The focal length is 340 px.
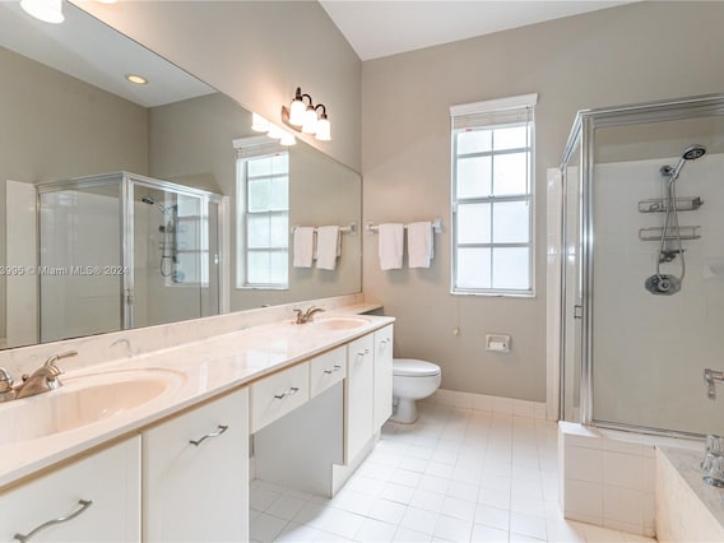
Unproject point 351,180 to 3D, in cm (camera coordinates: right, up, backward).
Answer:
(-9, 78, -294)

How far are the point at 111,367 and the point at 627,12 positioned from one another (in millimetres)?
3567

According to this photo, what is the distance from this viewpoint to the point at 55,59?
1.06 m

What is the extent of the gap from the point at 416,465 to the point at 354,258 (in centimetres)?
162

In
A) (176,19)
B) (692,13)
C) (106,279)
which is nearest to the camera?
(106,279)

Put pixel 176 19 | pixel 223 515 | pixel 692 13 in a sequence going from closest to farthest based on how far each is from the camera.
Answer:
pixel 223 515, pixel 176 19, pixel 692 13

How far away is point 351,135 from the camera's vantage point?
291 cm

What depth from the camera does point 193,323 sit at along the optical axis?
4.90 ft

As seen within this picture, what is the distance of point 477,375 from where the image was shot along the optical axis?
2.73 metres

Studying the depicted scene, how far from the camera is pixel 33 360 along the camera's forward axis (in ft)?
3.26

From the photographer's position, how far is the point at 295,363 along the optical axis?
50.0 inches

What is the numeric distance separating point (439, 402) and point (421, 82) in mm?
2682

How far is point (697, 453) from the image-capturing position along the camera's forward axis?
1400 millimetres

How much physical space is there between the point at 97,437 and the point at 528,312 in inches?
102

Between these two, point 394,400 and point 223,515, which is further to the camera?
point 394,400

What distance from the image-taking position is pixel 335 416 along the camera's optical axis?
1.70 metres

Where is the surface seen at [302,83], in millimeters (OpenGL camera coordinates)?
(-381, 1221, -2253)

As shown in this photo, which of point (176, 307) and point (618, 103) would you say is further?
point (618, 103)

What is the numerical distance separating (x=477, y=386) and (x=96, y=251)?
2583mm

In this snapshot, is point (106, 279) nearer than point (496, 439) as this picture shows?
Yes

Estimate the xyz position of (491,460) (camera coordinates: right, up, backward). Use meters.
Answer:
(0.78, -1.13, -2.03)

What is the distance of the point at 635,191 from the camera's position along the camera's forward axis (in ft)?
6.68

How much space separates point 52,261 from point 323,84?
2071 mm
